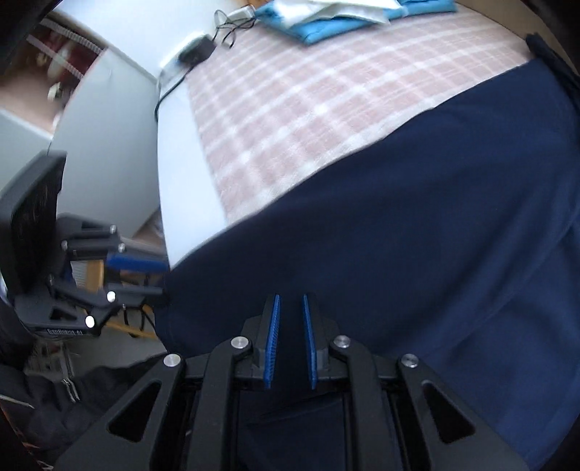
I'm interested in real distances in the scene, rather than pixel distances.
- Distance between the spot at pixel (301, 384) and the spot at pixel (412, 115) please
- The direct distance between the spot at pixel (301, 384) and the spot at pixel (412, 115) works out to 22.6 cm.
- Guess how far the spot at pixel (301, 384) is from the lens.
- In this image, the depth of the spot at pixel (301, 384) is roughly 12.4 cm.
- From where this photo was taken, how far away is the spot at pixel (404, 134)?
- From the lens, the spot at pixel (404, 134) is about 14.1 cm away.
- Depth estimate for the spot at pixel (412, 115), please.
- From the viewpoint of this photo, the spot at pixel (412, 115) is 14.8 cm away.
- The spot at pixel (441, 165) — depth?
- The spot at pixel (441, 165) has a depth from the camera of 12.5 cm.
